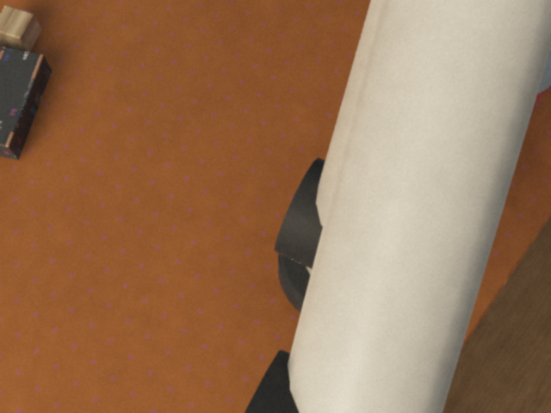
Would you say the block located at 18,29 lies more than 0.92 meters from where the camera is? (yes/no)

No.

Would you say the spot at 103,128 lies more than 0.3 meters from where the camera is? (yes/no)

Yes.

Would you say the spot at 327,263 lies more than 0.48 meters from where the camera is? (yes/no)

No.

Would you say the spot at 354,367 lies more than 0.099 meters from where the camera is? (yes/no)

Yes.

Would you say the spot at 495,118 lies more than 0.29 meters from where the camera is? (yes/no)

No.

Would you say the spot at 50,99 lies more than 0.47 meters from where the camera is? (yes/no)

Yes.

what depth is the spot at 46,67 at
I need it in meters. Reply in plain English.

From the lens, the spot at 46,67 is about 0.622 meters away.

